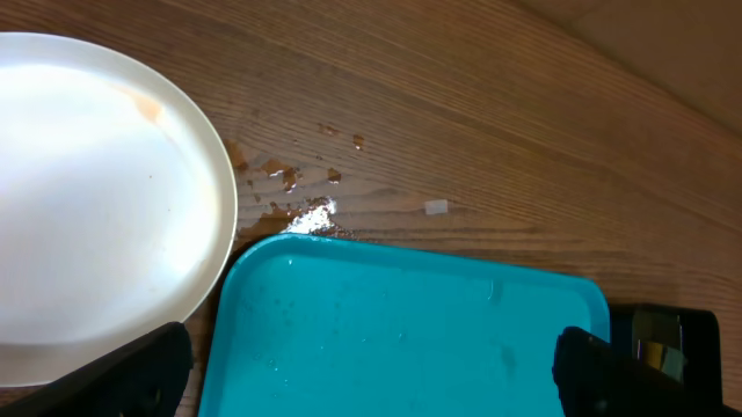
distance left right from fingers to the tray at (406, 324)? Reply in plain English.
2.8 cm right, more or less.

Which way should I jog the tool to line it up with the plate at (94, 209), left or right? Reply in plain English.
Left, I think.

Tell me the distance from the viewpoint to the plate at (94, 209). Reply in plain English.
Roughly 22.6 cm from the viewpoint.

